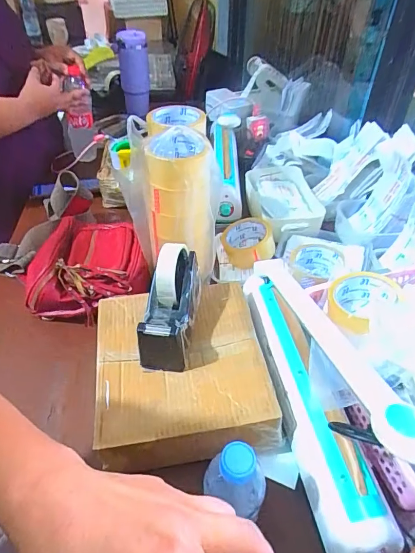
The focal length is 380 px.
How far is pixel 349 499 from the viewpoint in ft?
1.301

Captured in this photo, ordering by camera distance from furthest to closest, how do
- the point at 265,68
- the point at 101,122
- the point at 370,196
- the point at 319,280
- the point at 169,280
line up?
1. the point at 265,68
2. the point at 101,122
3. the point at 370,196
4. the point at 319,280
5. the point at 169,280

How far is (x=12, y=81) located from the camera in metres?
0.816

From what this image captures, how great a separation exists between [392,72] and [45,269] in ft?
2.411

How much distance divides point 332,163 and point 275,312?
18.56 inches

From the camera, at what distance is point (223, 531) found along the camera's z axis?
20.7 centimetres

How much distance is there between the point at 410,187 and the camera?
0.704 meters

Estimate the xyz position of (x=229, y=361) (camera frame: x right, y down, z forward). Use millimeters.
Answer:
(29, 114, 510)

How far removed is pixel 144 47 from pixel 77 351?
871 mm

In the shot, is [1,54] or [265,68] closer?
[1,54]

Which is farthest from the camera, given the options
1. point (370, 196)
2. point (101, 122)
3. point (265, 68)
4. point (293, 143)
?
point (265, 68)

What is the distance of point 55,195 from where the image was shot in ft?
2.488

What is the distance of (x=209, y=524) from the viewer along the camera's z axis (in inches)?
8.11

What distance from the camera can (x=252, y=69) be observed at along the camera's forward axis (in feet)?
4.512

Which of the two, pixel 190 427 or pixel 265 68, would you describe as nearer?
pixel 190 427

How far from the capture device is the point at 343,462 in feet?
1.363

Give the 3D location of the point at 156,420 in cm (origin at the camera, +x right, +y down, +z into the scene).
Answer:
(-6.1, 17.1, 45.5)

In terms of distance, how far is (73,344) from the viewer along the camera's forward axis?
0.631 meters

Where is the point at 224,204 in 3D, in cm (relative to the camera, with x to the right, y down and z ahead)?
(3.6, -15.2, 81.5)

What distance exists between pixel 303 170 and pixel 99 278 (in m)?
0.570

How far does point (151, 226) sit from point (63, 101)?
0.507 m

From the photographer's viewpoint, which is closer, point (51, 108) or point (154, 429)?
point (154, 429)

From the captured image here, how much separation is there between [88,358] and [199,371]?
0.655ft
